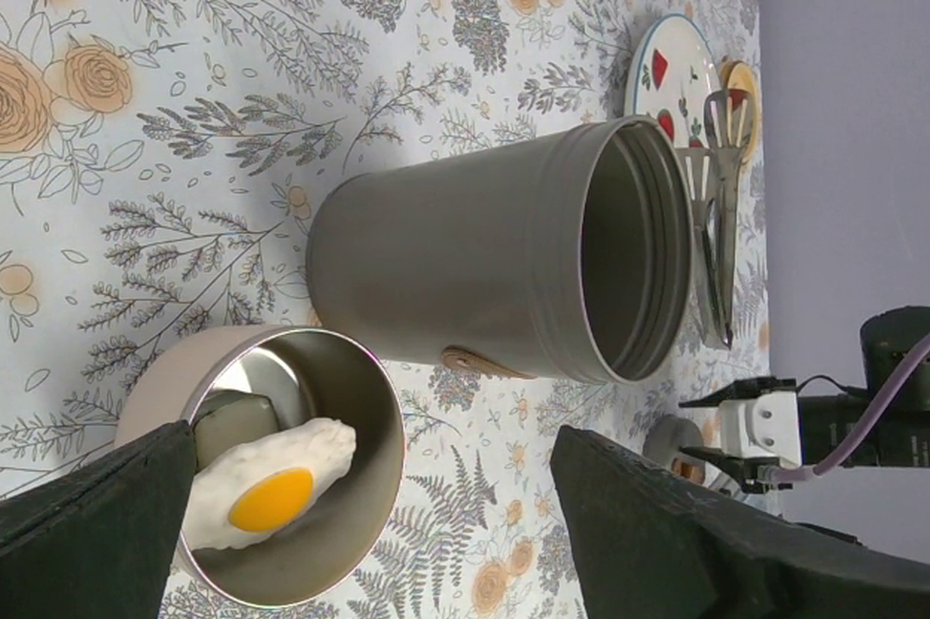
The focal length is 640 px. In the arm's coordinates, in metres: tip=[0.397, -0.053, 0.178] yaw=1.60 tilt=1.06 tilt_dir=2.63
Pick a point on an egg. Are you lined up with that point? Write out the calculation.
Egg: pixel (265, 479)
Spot straight below the gripper: (142, 403)
Gap right in the image ≈ 0.043 m
Gap up in the image ≈ -0.032 m
Image right, in the arm's axes = (cos(yaw), sin(yaw)) = (cos(1.60), sin(1.60)) = (-0.029, 1.000)
Image up, in the arm's axes = (-sin(yaw), cos(yaw)) = (-1.000, -0.029)
Move = gap right × image right + gap up × image up = 0.043 × (-0.029, 1.000) + (-0.032) × (-1.000, -0.029) = (0.031, 0.044) m
Target = tip + move = (0.397, -0.053) + (0.031, 0.044) = (0.428, -0.009) m
Length of the move = √(0.031² + 0.044²) = 0.054 m
Lined up (within 0.02 m)? 0.054 ≥ 0.02, so no
